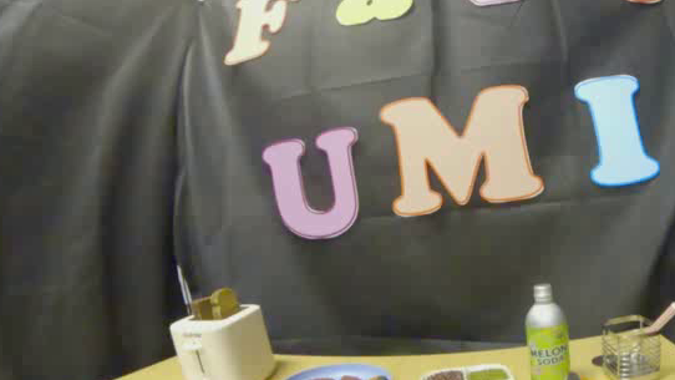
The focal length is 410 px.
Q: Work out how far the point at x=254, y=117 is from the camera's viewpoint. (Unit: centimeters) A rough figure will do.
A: 121 centimeters
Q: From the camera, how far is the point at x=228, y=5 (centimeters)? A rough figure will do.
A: 137 centimeters
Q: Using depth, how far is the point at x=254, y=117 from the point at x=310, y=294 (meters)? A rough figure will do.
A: 0.60 meters
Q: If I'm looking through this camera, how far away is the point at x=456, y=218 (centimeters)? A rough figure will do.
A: 90 centimeters
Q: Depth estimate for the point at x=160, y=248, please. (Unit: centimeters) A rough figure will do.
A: 121 centimeters
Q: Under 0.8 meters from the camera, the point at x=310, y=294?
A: no
